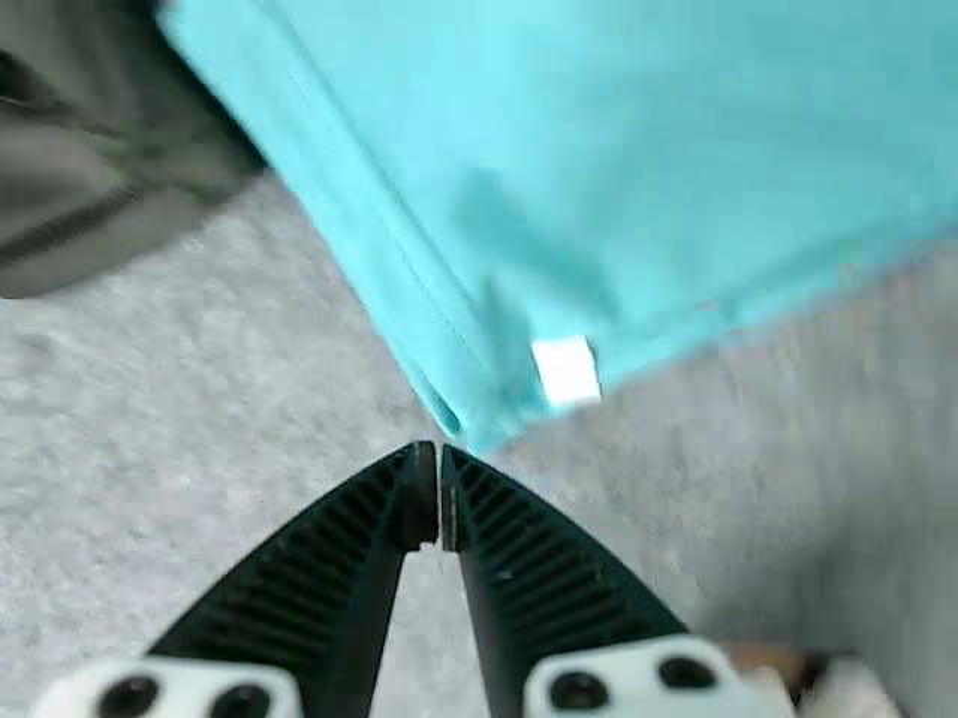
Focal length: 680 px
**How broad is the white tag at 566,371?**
0.6 inches

